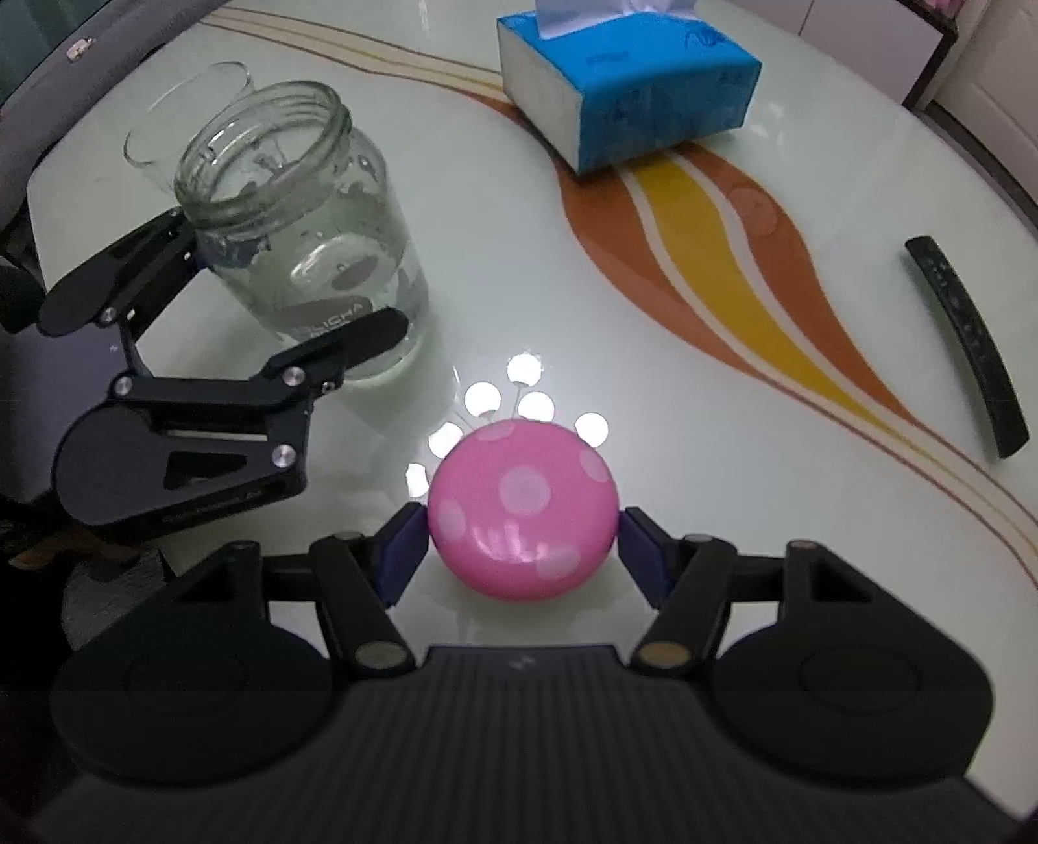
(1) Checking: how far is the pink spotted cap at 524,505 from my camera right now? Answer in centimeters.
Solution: 13 cm
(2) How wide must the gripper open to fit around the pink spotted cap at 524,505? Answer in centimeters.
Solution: 5 cm
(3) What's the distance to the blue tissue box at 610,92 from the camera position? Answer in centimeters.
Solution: 20 cm
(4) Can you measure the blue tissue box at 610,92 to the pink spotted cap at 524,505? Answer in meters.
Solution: 0.20 m
